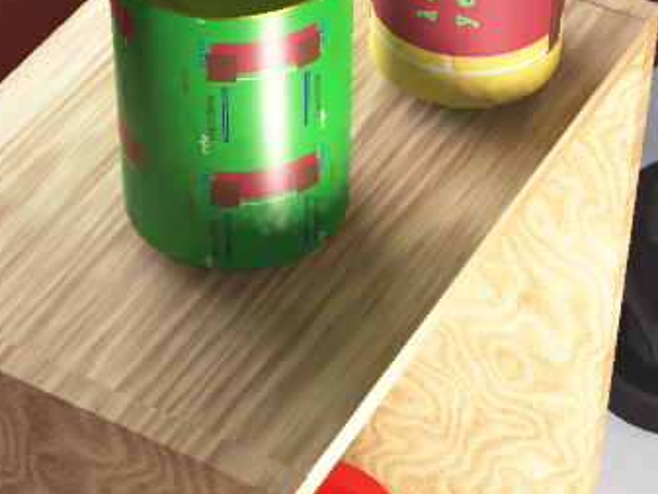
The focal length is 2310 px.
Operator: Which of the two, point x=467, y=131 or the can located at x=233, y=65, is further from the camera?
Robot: Point x=467, y=131.
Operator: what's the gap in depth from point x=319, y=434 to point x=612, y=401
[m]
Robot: 0.846 m.
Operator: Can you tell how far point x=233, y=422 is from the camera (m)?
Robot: 0.688 m.
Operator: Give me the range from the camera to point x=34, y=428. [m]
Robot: 0.712 m.
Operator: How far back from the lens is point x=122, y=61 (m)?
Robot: 0.694 m.
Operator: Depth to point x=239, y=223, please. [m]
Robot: 0.713 m.
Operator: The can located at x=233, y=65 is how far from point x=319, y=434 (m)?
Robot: 0.112 m.
